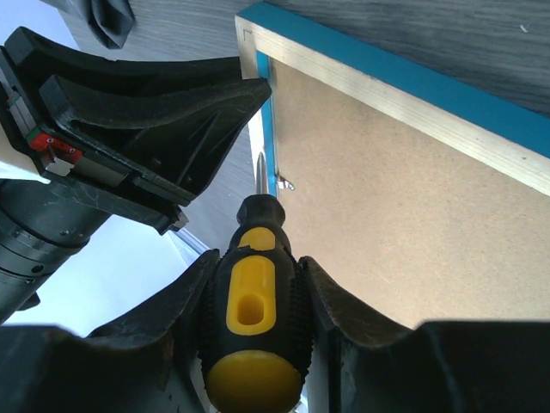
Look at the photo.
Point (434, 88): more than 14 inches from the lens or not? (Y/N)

N

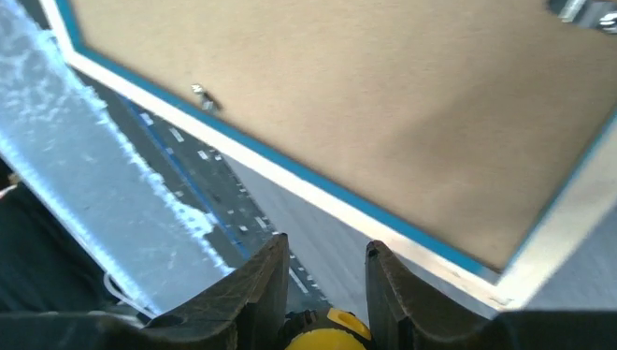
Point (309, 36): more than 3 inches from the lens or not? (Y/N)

Y

